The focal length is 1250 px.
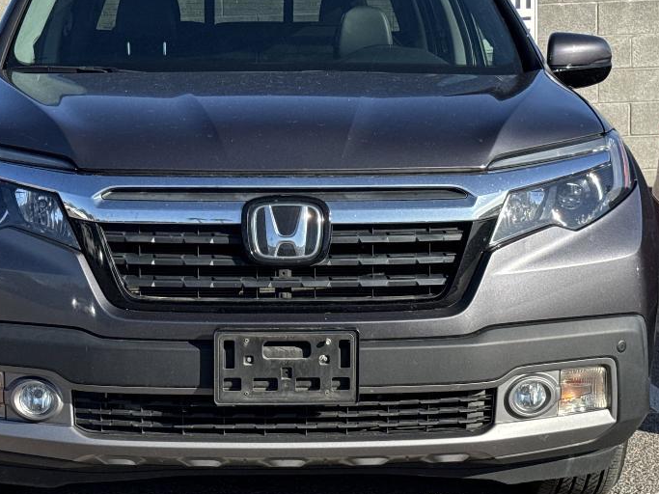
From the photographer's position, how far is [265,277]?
2936 millimetres

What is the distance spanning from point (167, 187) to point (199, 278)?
226mm

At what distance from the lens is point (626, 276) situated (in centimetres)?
305

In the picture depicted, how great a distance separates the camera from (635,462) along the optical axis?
13.4ft

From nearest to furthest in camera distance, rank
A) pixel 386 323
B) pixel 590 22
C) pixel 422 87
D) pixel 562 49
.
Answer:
pixel 386 323 → pixel 422 87 → pixel 562 49 → pixel 590 22

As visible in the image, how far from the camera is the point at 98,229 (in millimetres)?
2906

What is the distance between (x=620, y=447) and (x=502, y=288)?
84 cm

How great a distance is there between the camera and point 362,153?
2990mm

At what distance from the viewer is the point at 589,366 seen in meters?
3.04

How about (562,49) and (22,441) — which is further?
(562,49)

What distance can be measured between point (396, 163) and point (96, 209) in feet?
2.34

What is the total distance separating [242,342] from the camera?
2848 millimetres

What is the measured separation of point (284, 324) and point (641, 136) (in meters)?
6.72

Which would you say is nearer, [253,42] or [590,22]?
[253,42]

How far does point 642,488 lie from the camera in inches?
150

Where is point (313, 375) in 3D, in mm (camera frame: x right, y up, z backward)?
(-38, -297, -2878)

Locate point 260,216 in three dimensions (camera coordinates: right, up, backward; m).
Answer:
(-0.16, 0.07, -2.91)

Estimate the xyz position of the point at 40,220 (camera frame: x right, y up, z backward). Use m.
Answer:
(-0.69, 0.06, -2.94)

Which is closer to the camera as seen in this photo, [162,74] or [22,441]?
[22,441]

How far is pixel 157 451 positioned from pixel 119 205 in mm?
584

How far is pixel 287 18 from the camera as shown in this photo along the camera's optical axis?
4.20m

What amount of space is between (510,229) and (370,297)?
0.37 metres

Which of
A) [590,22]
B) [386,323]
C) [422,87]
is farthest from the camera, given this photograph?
[590,22]
